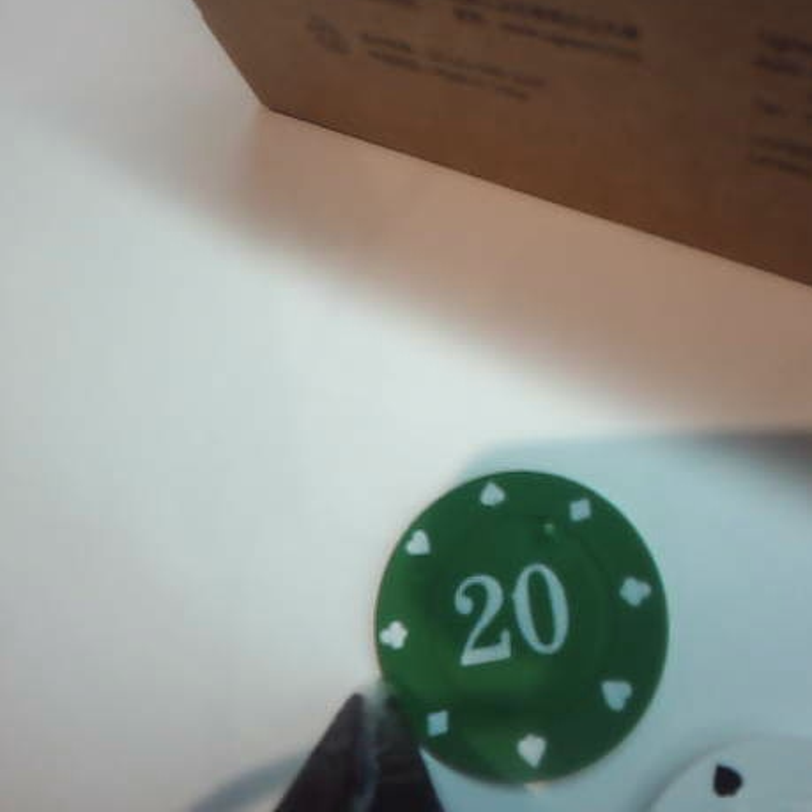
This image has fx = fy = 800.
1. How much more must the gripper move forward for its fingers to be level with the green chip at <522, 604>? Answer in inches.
About 0.5 in.
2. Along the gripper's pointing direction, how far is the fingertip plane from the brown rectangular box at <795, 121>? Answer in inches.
About 1.0 in.
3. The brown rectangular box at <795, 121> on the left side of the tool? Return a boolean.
False
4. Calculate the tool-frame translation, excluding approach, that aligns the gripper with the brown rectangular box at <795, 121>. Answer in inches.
1.8 in right; 2.4 in up.
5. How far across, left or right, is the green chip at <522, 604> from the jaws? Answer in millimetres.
18 mm right.
